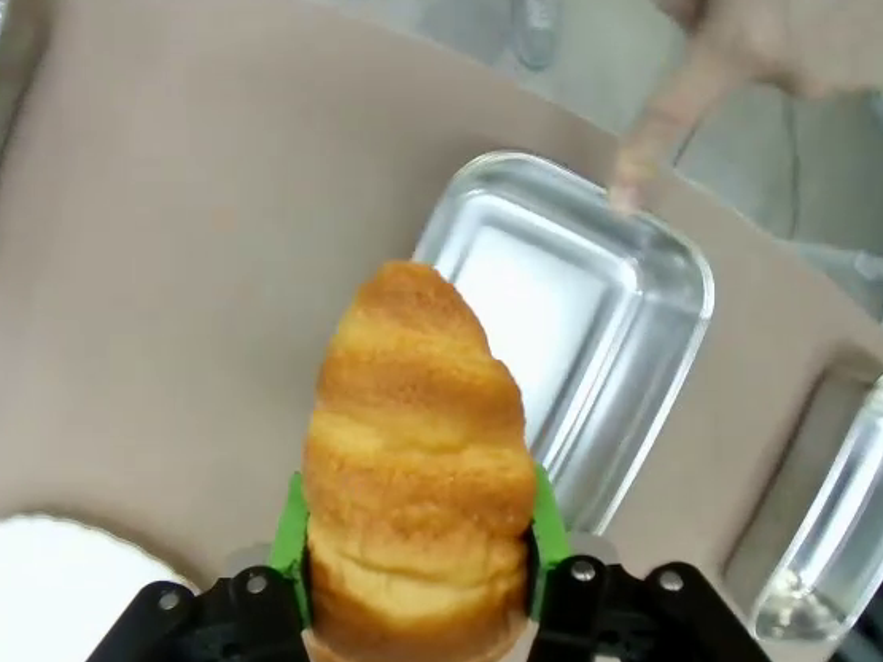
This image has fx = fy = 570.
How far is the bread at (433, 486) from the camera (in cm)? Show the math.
Physical size ≈ 5.0 cm
Edge pixels: (301, 474), (537, 496)
Apparent size = √((537 - 301)² + (496 - 474)²) = 237 px
Distance from the camera = focal length × physical size / apparent size = 570 × 5.0 / 237 = 12.0 cm
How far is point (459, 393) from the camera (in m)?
0.12
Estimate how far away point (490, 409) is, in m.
0.12
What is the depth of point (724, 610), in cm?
8.4
